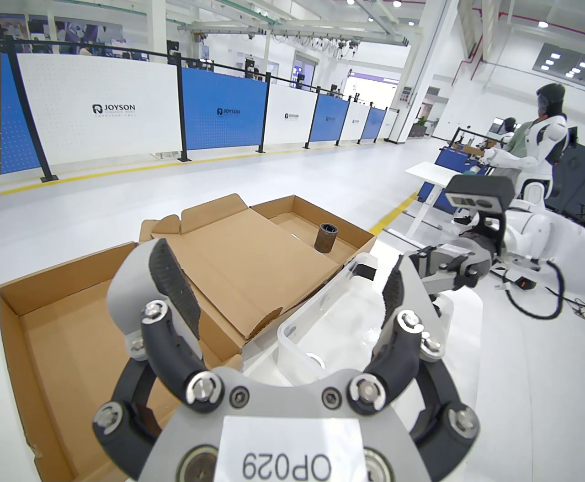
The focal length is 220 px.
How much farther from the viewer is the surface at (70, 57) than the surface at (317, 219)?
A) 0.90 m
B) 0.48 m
A
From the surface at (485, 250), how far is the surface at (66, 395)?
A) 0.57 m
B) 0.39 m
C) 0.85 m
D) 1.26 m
A
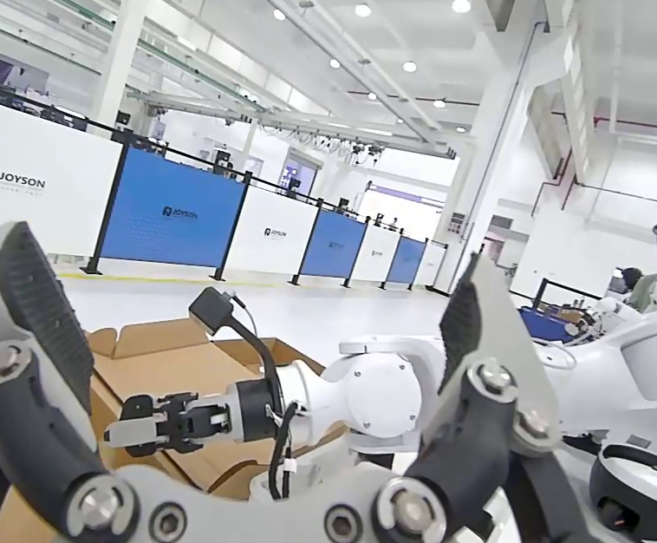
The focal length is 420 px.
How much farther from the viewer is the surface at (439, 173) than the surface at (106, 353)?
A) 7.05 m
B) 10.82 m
A
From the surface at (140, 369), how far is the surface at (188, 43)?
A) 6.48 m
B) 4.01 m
A
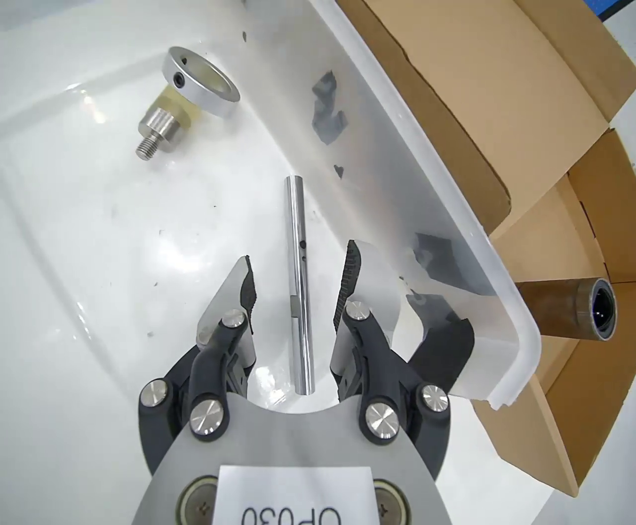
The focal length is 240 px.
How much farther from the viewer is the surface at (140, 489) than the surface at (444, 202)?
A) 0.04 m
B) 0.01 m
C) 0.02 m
A
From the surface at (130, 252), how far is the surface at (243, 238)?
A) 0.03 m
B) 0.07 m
B
